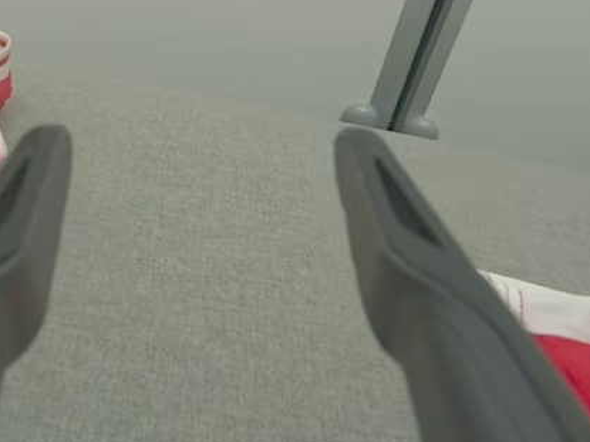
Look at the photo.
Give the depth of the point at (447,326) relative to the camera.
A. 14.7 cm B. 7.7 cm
B
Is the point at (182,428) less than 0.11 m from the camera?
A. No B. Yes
A
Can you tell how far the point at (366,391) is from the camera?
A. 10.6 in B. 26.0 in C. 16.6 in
A
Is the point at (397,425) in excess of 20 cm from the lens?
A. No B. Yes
B
